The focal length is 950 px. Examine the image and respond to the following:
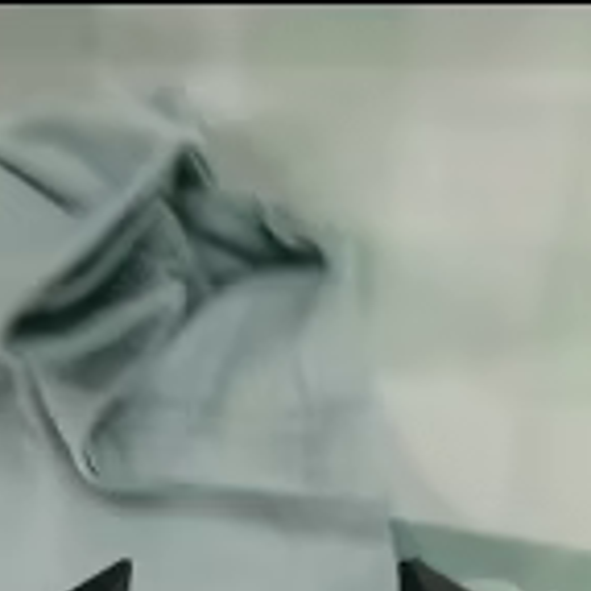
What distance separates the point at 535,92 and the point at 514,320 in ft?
0.177

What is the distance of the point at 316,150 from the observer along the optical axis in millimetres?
246

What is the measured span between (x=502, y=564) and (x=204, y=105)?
0.148 metres

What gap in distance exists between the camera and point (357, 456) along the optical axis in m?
0.266

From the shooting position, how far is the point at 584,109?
0.222 m

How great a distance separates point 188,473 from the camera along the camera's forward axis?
286mm

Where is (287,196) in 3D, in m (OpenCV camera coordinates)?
(-0.002, -0.026, 0.252)

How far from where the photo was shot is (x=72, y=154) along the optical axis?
26.7cm

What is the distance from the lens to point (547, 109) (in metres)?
0.225

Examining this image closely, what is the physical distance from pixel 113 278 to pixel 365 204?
3.01 inches

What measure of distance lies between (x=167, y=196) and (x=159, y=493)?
94 mm

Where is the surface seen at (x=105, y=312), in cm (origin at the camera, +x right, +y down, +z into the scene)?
(-5.5, 0.5, 27.3)

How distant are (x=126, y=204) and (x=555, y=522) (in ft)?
0.474

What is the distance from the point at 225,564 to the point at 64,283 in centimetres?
10.1

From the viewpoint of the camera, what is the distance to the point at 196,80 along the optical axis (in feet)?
0.829

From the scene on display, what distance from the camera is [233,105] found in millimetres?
251

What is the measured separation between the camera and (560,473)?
247 millimetres

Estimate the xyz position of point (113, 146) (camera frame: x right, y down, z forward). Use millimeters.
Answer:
(-50, -40, 263)
